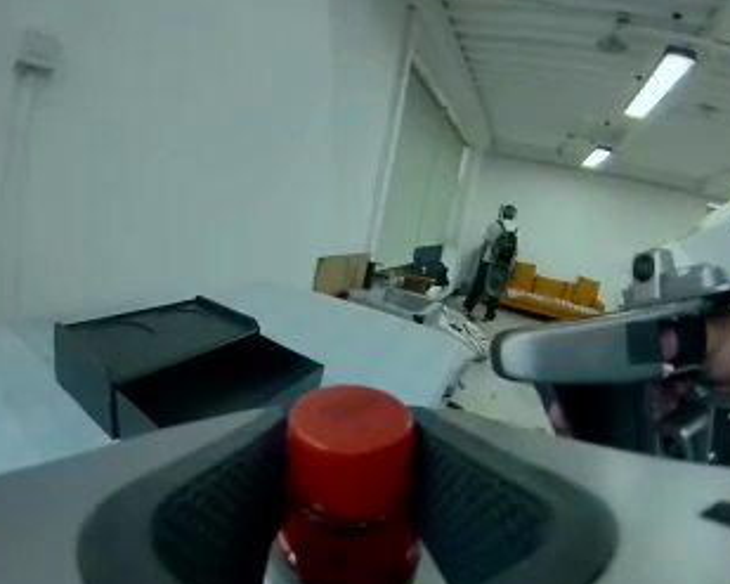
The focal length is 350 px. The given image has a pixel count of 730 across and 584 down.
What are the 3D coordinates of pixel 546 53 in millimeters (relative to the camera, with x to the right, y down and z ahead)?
(1562, -1939, 2400)

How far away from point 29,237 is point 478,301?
15.957ft

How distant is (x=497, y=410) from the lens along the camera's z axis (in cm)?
265.9

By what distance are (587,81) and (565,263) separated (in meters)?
2.858

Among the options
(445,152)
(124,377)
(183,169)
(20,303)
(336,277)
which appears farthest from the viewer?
(445,152)

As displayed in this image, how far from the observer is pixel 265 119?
46.37 inches

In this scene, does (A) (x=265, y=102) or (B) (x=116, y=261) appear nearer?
(B) (x=116, y=261)

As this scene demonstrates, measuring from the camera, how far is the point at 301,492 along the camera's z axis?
0.326 ft

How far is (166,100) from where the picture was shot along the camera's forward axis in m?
0.799

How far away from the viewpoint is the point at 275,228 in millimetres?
1422

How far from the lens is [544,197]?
4948 mm

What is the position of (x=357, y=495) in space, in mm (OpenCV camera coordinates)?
(-2, 57, 95)

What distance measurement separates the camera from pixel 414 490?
0.107 m

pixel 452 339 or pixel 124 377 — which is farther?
pixel 452 339

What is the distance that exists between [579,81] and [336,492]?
3.849m

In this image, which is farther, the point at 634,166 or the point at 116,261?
the point at 634,166

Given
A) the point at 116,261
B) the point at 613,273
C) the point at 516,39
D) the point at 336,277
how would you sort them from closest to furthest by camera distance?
the point at 116,261 < the point at 336,277 < the point at 516,39 < the point at 613,273

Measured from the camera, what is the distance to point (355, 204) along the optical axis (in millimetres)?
2071

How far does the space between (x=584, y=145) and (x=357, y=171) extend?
13.024 feet

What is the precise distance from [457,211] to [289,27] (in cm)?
424.6

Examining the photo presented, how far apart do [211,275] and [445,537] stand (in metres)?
1.208

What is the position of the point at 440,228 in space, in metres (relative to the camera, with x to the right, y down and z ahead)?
(1.016, -0.839, 4.657)

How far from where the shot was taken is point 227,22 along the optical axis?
0.868 meters
